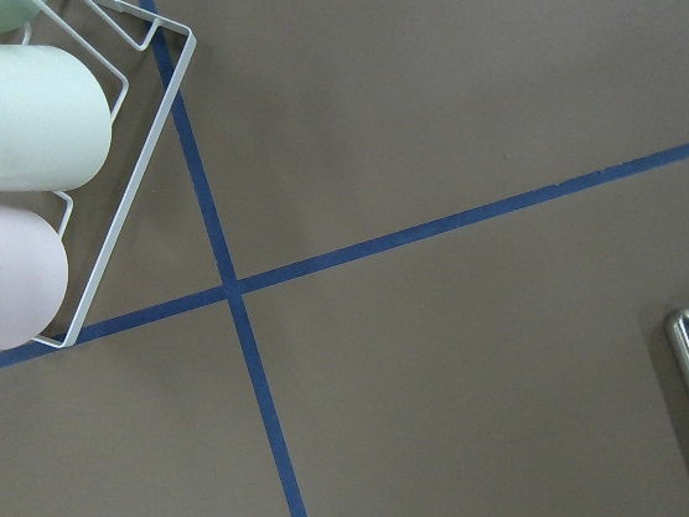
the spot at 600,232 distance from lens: 39.4cm.
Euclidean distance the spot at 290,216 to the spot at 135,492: 20.7cm.
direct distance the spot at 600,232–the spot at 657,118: 9.2cm.
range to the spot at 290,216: 39.2cm.
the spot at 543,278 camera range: 39.1cm.
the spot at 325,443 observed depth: 37.9cm.
